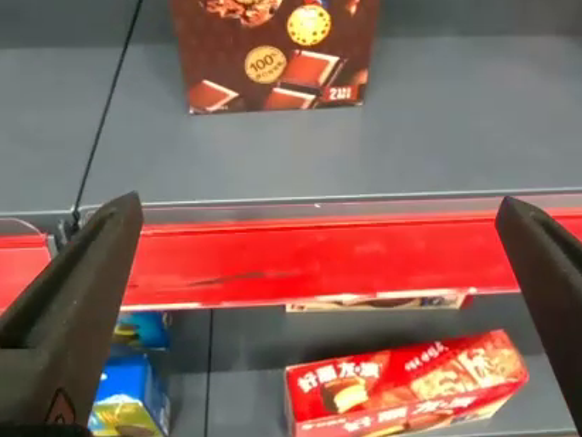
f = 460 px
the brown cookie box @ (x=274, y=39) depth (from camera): 205 mm
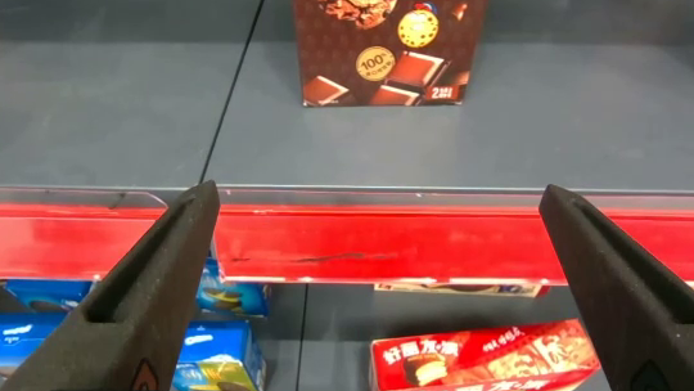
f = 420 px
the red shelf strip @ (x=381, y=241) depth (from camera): 192 mm
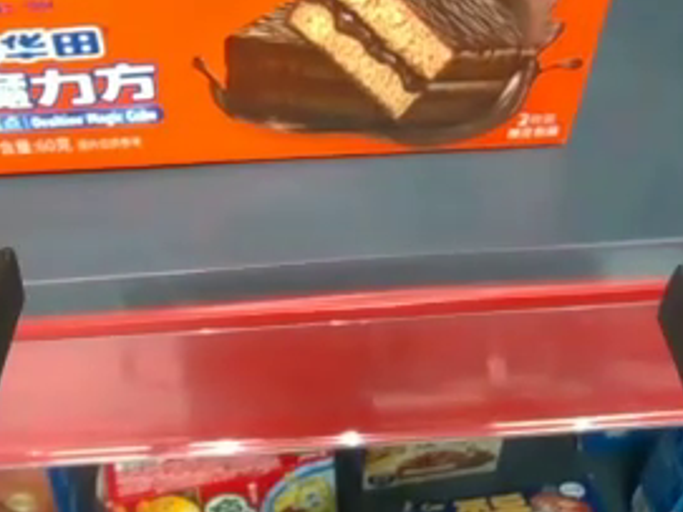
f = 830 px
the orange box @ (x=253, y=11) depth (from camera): 204 mm
